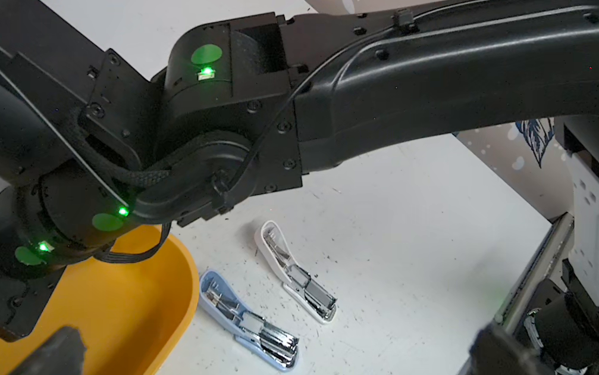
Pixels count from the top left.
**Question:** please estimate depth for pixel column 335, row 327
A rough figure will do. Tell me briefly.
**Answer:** Looks like 43 centimetres.

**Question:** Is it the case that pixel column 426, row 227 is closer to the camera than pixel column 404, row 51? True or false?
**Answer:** false

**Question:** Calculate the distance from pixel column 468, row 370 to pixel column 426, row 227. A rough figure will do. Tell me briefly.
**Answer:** About 17 centimetres apart.

